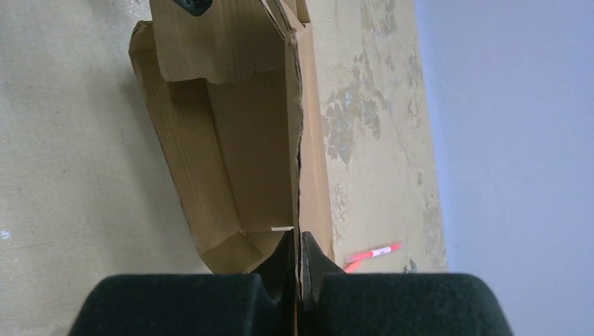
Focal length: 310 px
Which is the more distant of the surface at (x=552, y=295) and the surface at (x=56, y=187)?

the surface at (x=552, y=295)

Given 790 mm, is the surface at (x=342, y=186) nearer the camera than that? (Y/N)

Y

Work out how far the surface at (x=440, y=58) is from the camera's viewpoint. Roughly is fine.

roughly 581 mm

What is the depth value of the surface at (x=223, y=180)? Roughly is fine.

roughly 269 mm

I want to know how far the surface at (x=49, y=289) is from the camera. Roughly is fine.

roughly 202 mm

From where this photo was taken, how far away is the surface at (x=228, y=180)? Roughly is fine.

roughly 272 mm

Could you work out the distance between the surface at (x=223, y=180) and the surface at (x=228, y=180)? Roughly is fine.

roughly 5 mm

